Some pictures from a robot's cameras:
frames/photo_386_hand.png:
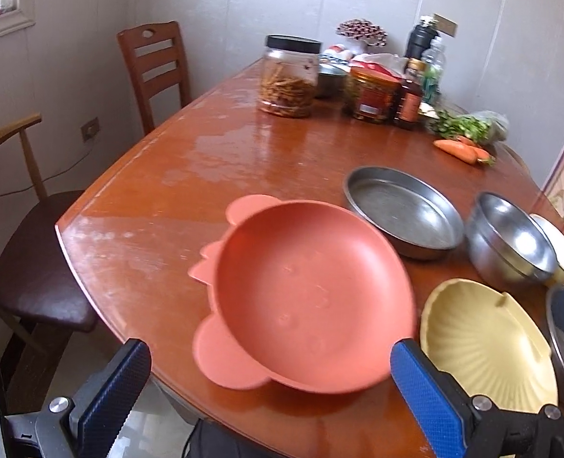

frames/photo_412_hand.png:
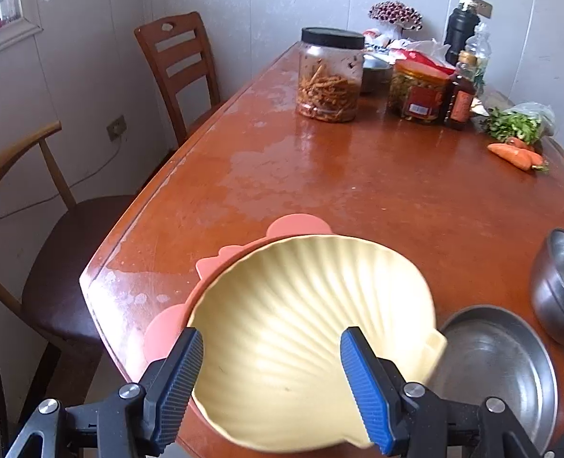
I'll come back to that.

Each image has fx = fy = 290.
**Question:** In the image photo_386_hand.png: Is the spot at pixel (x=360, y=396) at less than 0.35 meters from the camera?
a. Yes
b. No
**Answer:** a.

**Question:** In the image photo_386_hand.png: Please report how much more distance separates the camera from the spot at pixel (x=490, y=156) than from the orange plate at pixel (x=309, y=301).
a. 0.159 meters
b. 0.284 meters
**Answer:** b.

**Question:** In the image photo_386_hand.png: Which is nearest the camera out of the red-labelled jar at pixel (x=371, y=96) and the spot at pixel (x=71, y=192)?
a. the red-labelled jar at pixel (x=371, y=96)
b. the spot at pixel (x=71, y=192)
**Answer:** a.

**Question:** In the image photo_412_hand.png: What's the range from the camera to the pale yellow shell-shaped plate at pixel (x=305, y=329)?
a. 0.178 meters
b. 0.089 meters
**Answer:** a.

